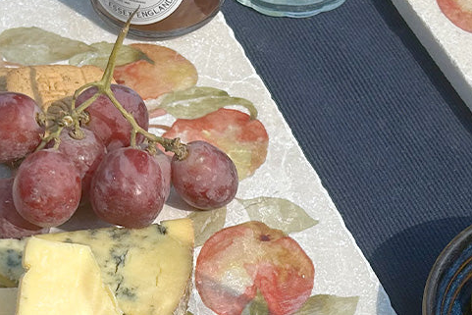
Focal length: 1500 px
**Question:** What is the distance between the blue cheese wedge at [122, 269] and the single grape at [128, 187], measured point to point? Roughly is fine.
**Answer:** about 32 millimetres

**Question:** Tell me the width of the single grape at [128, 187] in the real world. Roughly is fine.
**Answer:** about 28 millimetres

